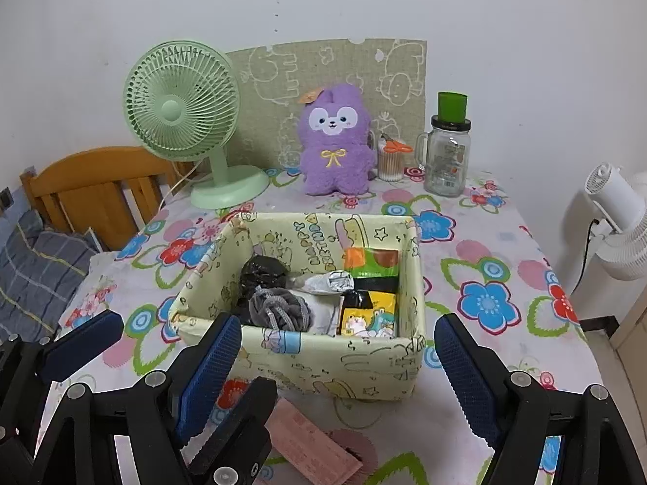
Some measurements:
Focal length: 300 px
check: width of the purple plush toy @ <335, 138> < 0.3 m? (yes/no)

Yes

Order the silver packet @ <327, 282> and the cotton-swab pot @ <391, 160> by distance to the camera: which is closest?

The silver packet

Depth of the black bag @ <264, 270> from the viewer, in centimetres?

Approximately 30.2 cm

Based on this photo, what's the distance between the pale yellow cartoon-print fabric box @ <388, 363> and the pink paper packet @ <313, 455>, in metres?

Approximately 0.102 m

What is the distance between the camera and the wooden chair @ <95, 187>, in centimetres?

Approximately 72.0 cm

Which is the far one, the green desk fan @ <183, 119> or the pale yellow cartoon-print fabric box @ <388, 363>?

The green desk fan

